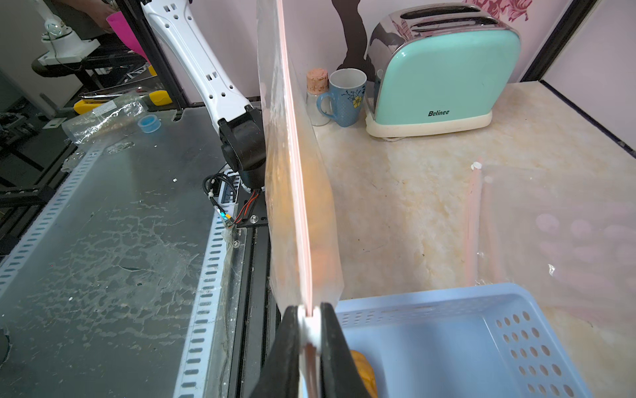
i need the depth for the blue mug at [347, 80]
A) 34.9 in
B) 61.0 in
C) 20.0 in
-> C
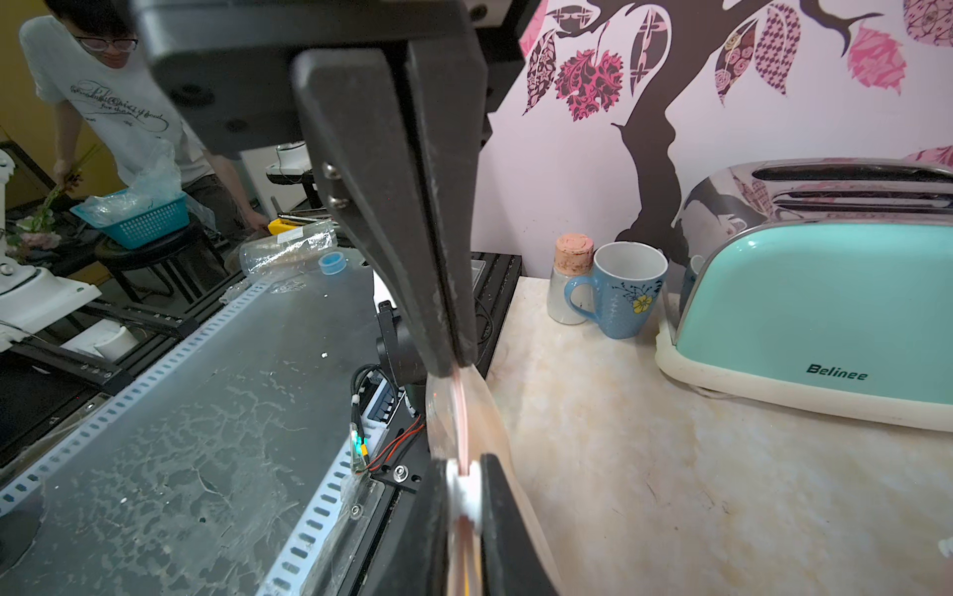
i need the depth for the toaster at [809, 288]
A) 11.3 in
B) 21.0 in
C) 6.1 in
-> A
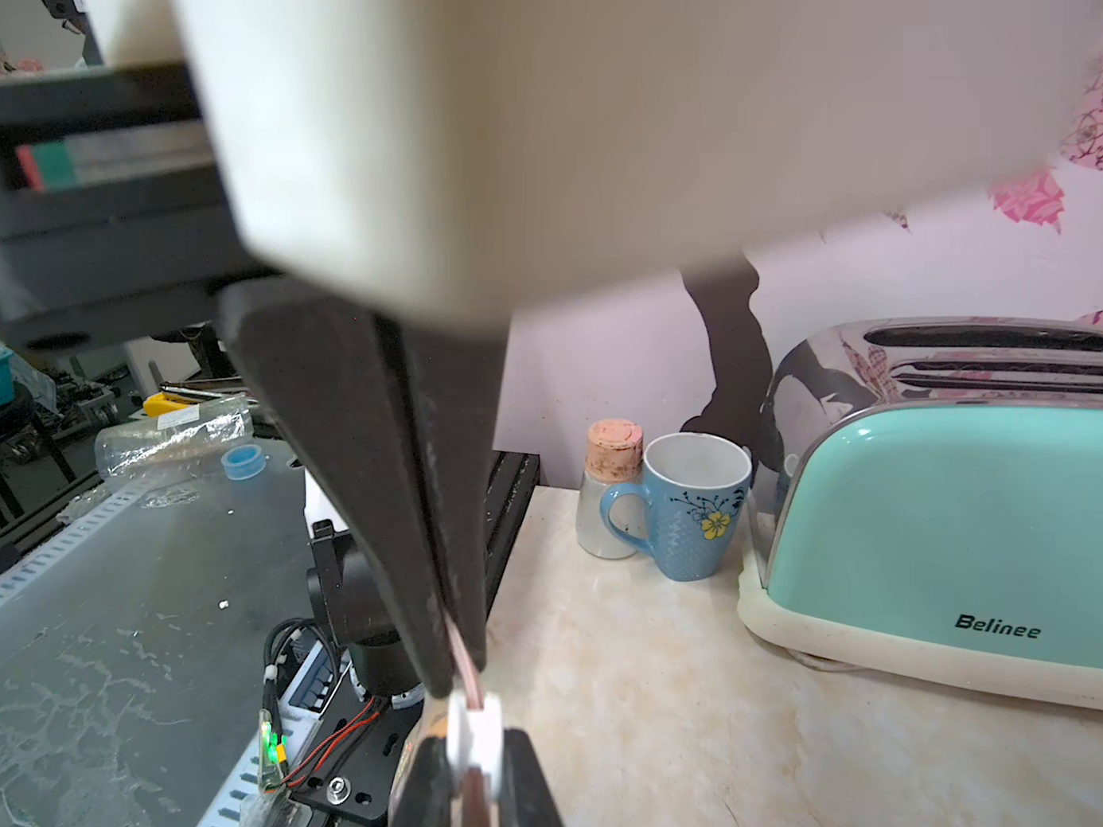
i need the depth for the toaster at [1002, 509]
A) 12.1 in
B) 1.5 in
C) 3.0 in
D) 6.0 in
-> A
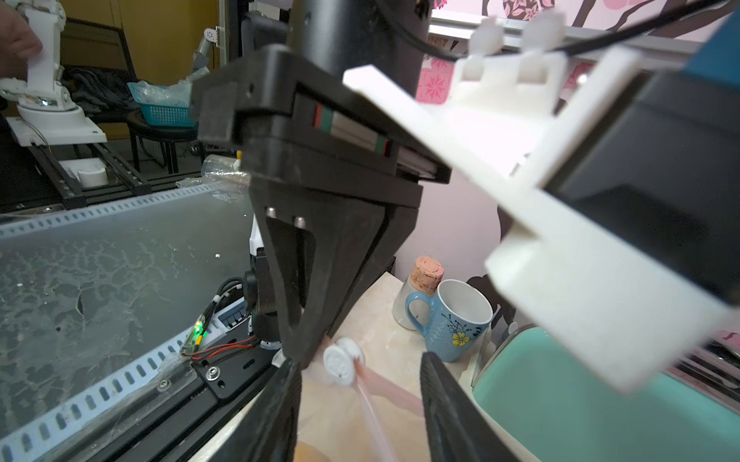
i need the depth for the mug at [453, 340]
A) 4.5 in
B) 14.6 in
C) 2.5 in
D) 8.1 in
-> B
